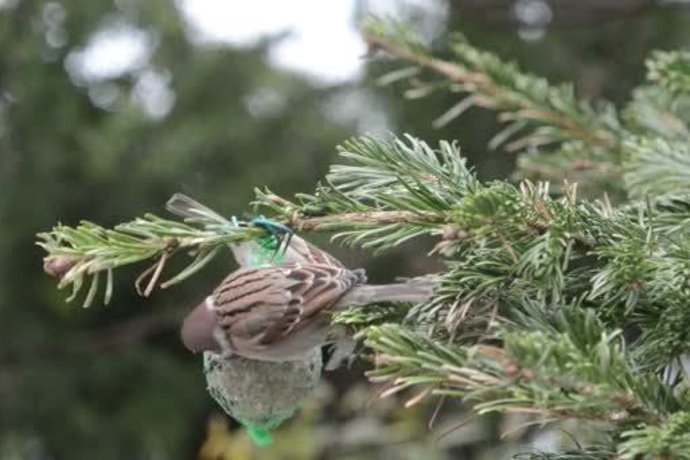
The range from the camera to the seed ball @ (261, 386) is 105.0 centimetres.
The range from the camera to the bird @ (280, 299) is 91.6 centimetres.
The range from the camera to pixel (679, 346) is 73.1 centimetres.
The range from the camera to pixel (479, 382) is 67.2 centimetres.
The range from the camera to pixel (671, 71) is 91.7 centimetres.
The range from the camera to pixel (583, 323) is 69.9 centimetres.
